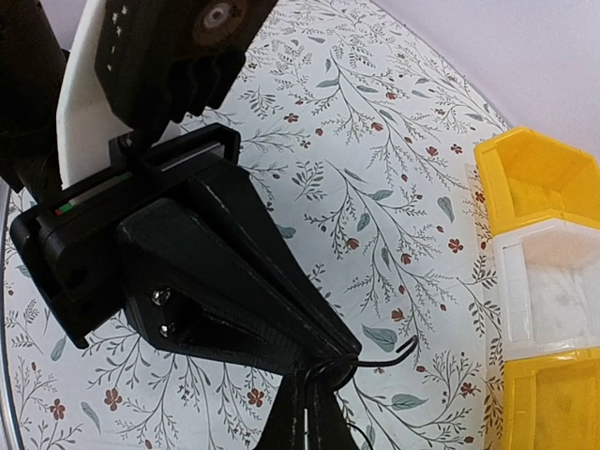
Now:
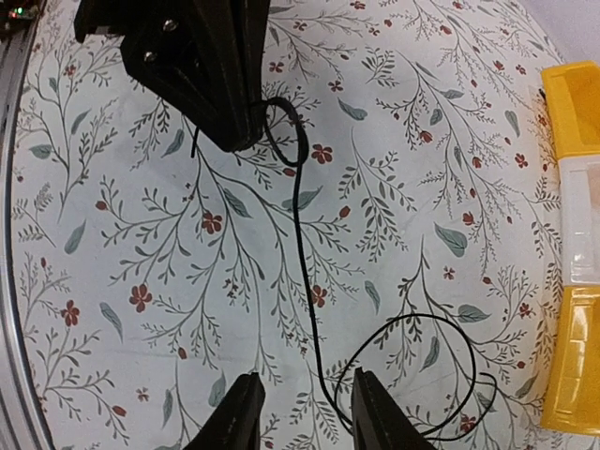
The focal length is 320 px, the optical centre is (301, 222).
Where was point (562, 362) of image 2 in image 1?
[509, 433]
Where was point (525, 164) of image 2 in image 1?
[460, 248]
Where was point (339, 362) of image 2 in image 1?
out of view
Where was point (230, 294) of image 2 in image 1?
[183, 397]
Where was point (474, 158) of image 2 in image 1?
[403, 255]
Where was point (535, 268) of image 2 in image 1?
[476, 347]
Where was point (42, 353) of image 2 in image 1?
[35, 441]
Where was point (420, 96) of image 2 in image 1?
[347, 203]
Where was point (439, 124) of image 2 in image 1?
[366, 228]
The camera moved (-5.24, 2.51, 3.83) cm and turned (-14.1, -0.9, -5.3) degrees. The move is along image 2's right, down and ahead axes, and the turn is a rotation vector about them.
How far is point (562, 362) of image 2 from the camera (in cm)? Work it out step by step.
In image 1: (509, 433)
Lens distortion: too large to triangulate
Depth by eye ≈ 17.9 cm
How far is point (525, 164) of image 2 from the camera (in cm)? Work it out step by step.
In image 1: (460, 248)
Lens distortion: too large to triangulate
Depth by eye ≈ 25.7 cm
